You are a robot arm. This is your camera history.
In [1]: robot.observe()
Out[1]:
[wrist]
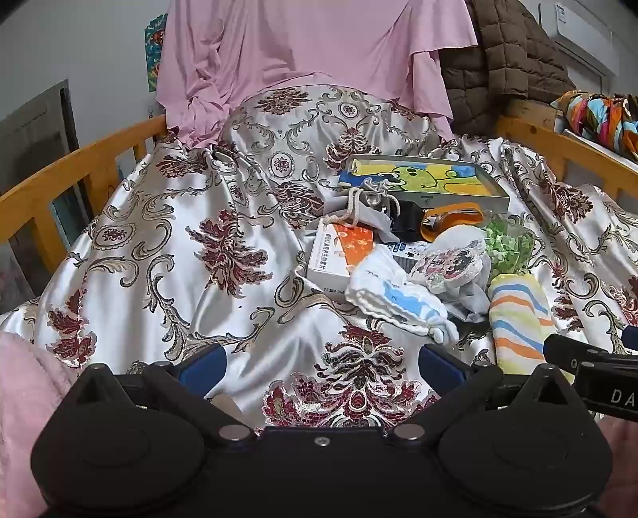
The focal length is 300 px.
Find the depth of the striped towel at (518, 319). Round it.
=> 26 cm
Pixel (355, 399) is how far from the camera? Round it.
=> 23 cm
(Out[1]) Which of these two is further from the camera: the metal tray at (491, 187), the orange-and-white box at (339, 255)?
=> the metal tray
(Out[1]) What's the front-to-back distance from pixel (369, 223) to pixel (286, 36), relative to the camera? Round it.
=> 46 cm
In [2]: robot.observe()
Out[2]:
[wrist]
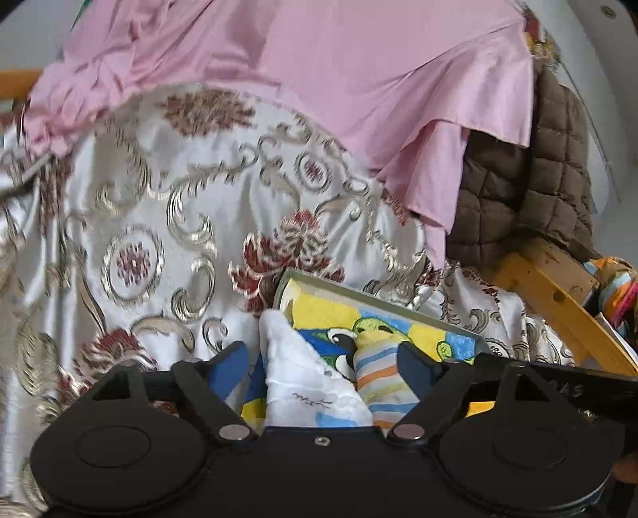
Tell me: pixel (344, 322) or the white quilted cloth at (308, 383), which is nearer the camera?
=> the white quilted cloth at (308, 383)
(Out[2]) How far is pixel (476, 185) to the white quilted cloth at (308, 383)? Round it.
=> 66 cm
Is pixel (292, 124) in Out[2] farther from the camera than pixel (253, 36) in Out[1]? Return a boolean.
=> false
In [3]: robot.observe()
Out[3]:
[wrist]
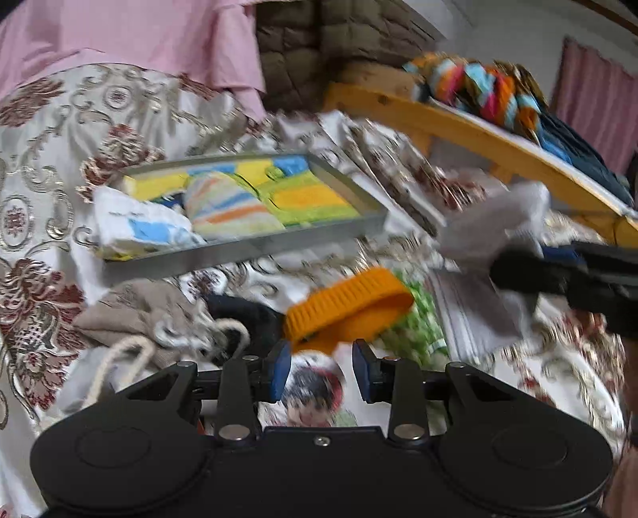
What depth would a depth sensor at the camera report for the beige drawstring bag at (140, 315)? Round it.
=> 15 cm
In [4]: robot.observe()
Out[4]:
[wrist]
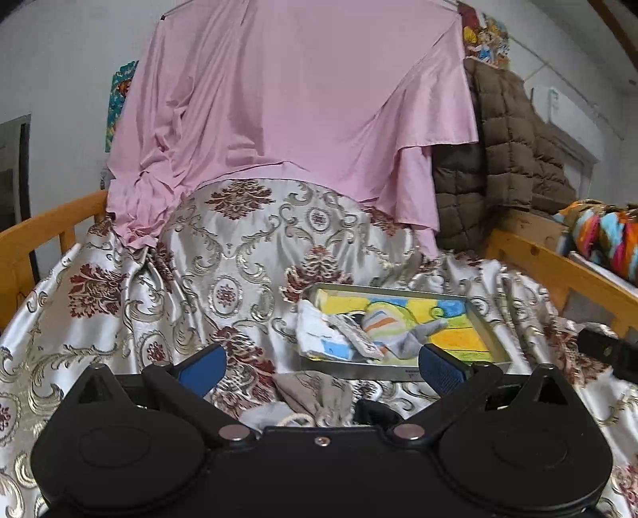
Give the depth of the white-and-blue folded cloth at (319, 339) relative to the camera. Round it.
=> 42 cm
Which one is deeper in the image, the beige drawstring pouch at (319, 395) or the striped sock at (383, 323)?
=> the striped sock
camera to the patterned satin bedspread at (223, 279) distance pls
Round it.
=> 54 cm
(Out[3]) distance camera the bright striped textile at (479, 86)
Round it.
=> 47 cm
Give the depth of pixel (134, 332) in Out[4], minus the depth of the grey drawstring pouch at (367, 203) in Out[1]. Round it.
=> -9 cm
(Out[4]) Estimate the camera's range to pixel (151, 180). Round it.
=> 76 cm
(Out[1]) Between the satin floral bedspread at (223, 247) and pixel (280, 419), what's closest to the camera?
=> pixel (280, 419)
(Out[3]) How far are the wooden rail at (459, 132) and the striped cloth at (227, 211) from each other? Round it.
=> 48 cm
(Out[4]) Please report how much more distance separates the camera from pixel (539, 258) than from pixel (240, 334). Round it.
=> 15 cm
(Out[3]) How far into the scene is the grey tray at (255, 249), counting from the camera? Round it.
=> 32 cm
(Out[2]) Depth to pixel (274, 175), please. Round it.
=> 39 cm
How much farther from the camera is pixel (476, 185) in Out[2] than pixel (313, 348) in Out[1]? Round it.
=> 40 cm
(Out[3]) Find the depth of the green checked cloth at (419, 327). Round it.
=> 24 cm
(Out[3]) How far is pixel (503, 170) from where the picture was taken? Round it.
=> 48 cm
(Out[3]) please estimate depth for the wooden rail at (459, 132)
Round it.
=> 51 cm
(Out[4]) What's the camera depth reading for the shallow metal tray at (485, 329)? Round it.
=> 53 cm
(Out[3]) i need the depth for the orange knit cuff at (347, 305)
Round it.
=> 20 cm
